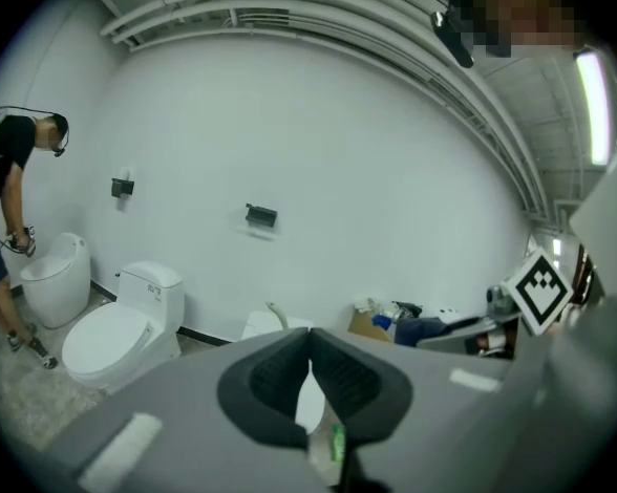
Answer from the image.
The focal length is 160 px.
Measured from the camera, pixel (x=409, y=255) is 110.3 cm away.
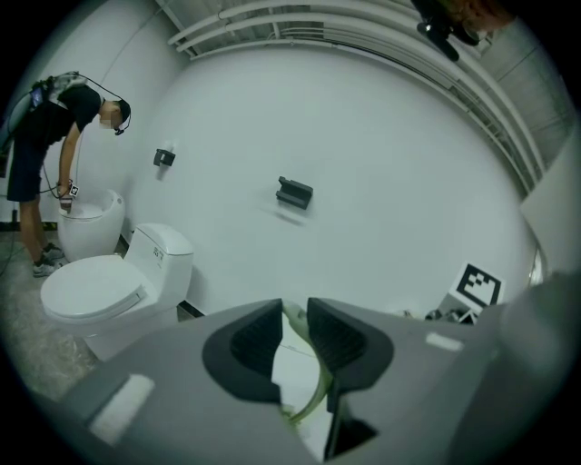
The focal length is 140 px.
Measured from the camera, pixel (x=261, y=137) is 73.0 cm away.
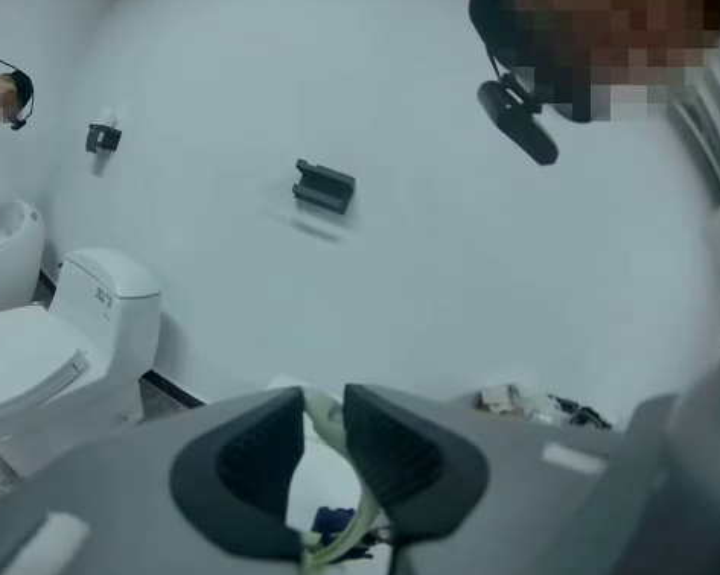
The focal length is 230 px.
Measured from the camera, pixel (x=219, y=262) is 69.8 cm away.
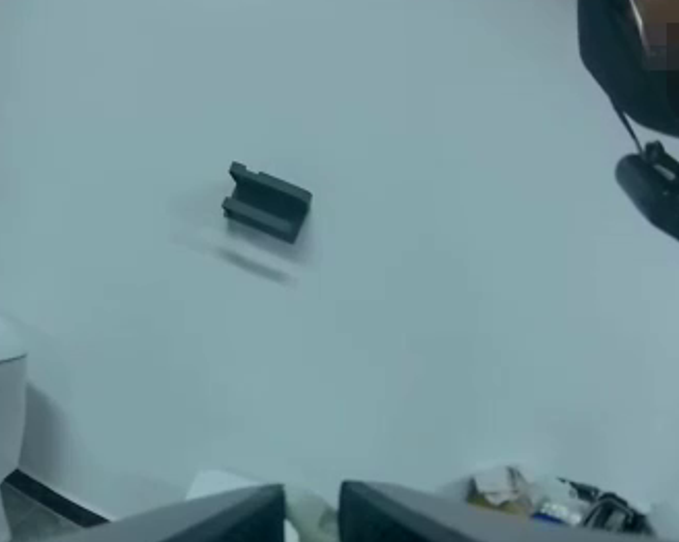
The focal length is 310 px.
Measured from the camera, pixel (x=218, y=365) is 65.1 cm away.
